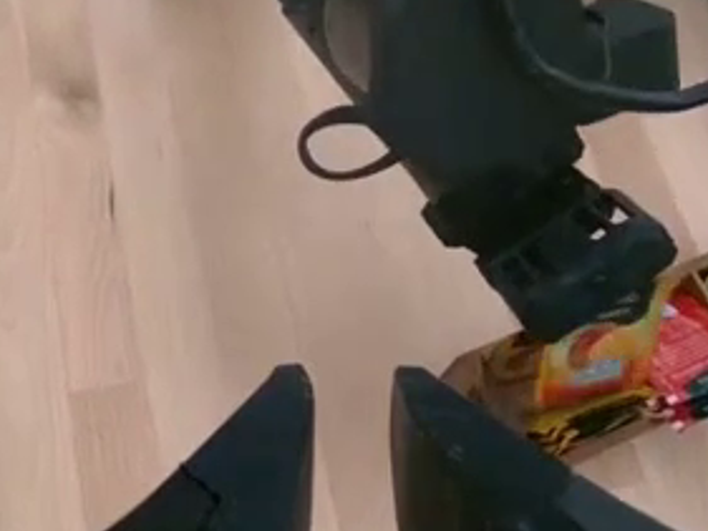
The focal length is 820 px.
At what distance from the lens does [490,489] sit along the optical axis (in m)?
0.076

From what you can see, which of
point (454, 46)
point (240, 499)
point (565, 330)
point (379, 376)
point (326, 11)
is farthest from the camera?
point (379, 376)

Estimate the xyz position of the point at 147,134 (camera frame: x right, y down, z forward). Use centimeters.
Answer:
(-14.2, -9.0, 55.3)

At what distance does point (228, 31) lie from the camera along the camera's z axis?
597 millimetres

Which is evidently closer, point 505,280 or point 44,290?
point 505,280

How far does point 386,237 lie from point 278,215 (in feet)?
0.239

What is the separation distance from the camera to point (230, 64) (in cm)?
58.6

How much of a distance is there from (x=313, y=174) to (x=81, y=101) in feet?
0.556

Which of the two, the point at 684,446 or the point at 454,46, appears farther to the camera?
the point at 684,446

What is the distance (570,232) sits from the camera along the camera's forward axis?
296mm

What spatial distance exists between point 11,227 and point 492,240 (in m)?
0.337

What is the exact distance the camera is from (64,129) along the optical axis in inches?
21.47

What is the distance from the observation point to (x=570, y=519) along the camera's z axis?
7.2 cm

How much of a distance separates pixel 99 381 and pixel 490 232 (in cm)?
27.4

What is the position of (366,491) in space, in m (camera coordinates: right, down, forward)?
(0.007, 0.131, 0.475)

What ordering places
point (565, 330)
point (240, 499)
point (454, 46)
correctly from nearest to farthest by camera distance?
point (240, 499) → point (454, 46) → point (565, 330)

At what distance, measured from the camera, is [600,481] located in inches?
19.65

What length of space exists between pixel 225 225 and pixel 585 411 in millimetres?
248

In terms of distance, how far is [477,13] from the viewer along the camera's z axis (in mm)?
234

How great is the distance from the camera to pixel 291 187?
0.552 meters

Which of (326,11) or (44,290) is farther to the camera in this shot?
(44,290)

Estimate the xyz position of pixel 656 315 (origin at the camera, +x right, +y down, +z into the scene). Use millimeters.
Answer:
(164, 28, 465)

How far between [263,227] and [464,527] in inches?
18.33
